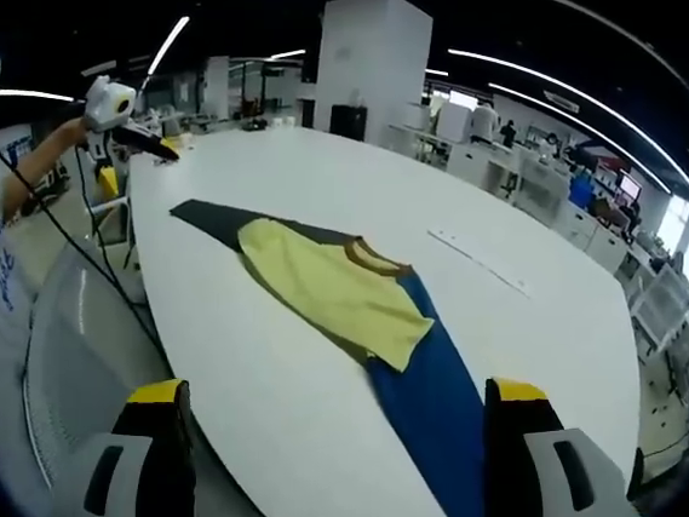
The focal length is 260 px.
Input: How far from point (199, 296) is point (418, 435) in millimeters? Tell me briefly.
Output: My estimate is 358 millimeters.
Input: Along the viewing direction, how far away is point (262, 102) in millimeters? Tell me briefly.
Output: The depth is 5259 millimeters.
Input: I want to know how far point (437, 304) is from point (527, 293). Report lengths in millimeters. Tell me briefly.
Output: Approximately 243 millimeters.
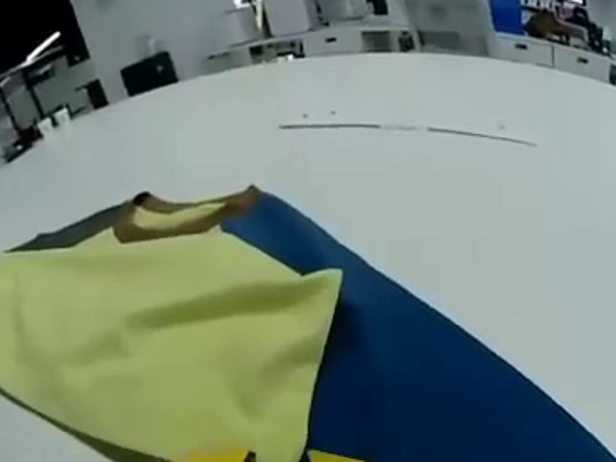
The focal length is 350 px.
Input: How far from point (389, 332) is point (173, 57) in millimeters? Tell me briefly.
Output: My estimate is 2979 millimeters.
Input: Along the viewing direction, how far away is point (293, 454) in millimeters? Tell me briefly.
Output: The depth is 103 millimeters.
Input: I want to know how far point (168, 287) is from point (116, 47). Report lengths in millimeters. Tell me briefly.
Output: Approximately 3243 millimeters.
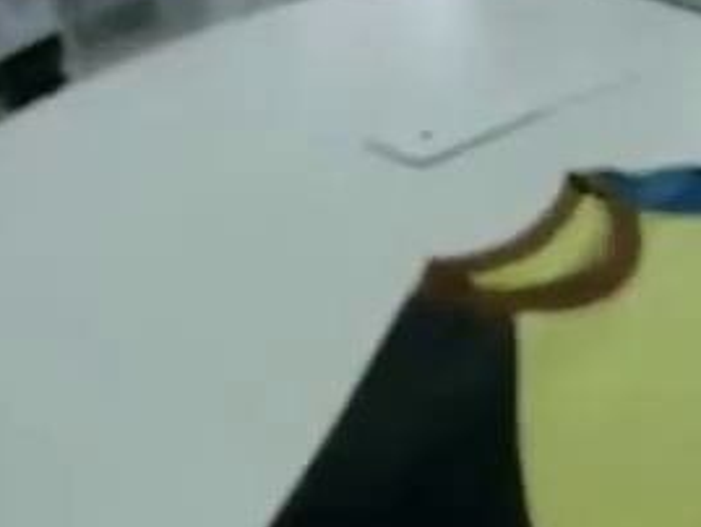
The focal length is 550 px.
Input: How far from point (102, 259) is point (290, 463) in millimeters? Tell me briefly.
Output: My estimate is 197 millimeters.
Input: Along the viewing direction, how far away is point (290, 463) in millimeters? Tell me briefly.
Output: The depth is 191 millimeters.
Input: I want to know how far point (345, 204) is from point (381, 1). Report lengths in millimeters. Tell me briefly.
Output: Approximately 590 millimeters.
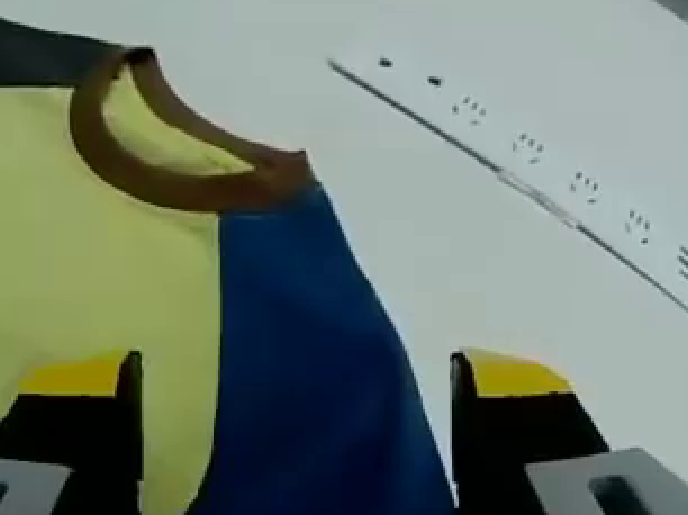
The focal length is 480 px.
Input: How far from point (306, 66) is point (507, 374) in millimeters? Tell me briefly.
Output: My estimate is 227 millimeters.
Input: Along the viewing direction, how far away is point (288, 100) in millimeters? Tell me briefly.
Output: The depth is 248 millimeters.
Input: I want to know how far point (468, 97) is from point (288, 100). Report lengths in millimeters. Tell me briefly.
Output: Approximately 116 millimeters.
